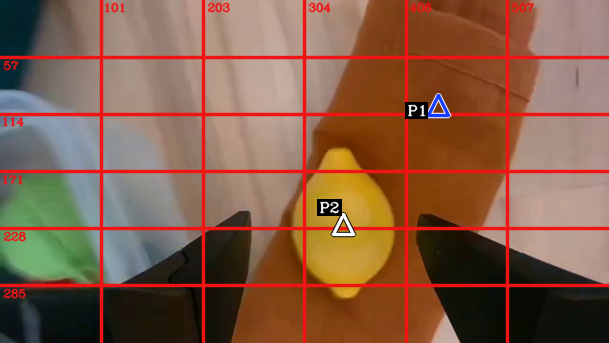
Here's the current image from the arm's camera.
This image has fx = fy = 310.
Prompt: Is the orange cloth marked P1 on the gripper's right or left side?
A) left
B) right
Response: B

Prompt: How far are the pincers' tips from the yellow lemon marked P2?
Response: 1.7 centimetres.

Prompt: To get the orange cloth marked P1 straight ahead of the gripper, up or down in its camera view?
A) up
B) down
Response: A

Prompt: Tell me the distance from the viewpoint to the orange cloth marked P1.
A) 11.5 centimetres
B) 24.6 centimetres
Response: A

